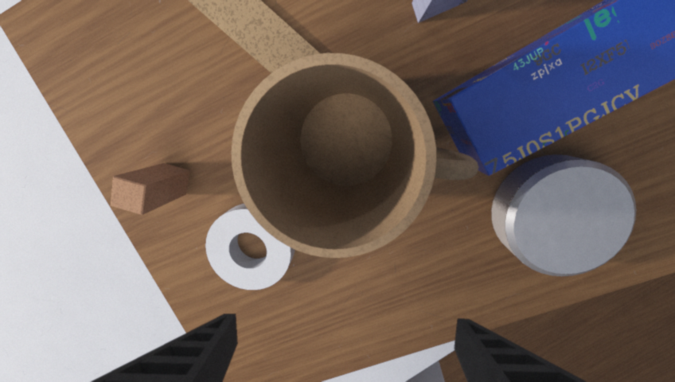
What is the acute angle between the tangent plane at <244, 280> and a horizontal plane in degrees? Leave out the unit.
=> 0
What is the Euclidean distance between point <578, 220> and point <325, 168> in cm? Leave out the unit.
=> 18
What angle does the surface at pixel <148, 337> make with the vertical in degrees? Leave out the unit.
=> 90
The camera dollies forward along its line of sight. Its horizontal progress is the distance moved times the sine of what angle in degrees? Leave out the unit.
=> 15
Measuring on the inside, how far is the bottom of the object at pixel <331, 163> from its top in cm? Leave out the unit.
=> 11
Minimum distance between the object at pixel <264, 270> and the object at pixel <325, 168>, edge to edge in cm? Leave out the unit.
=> 4
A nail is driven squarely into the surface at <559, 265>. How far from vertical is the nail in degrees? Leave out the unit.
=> 0
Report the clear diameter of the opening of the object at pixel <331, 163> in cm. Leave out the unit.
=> 8
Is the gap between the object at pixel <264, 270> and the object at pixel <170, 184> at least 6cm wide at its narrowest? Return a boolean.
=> False
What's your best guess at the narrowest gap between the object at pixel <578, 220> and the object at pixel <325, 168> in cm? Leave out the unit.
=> 5
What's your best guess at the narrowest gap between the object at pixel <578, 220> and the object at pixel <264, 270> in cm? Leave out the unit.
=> 16
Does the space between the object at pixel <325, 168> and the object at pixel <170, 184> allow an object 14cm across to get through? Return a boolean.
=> False
